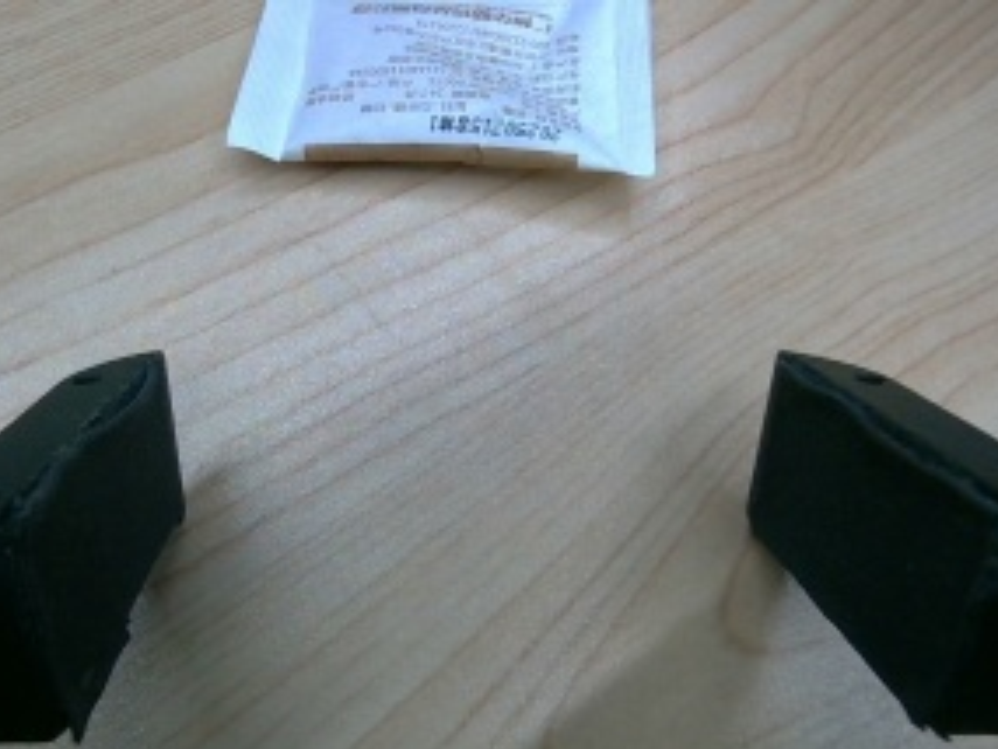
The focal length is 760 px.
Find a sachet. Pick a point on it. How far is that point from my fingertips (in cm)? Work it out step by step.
Where the fingertips would meet: at (484, 434), depth ≈ 11.2 cm
Sachet: at (446, 78), depth ≈ 12.5 cm
Ahead = object depth − fingertip depth = 12.5 − 11.2 = 1.3 cm
Right of the fingertips ≈ -0.5 cm
Down from the fingertips ≈ -5.8 cm
Straight-line distance = √(ahead² + right² + down²) = √(1.3² + (-0.5)² + (-5.8)²) = 6.0 cm
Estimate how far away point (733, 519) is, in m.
0.102
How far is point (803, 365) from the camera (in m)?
0.083
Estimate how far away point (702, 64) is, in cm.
13.7
